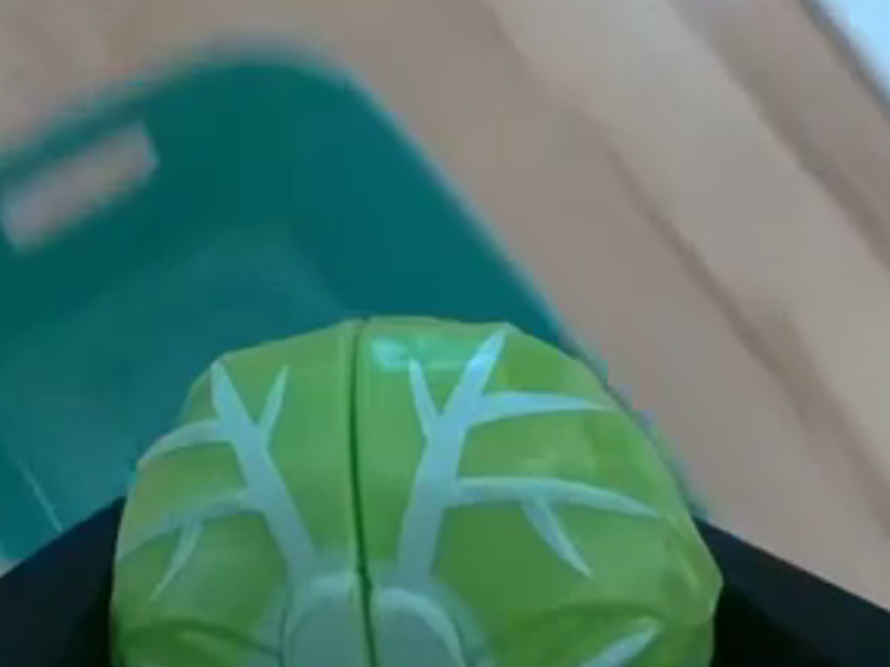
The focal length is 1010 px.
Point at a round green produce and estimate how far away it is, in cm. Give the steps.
Location: (417, 600)
Opposite edges: (113, 606), (711, 606)
Size in pixels = 711 - 113 = 598 px
Physical size ≈ 4.8 cm
Depth = focal length · physical size / size in pixels = 1010 · 4.8 / 598 = 8.1 cm
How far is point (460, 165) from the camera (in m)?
0.255
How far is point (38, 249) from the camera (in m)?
0.208
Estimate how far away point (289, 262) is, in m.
0.236
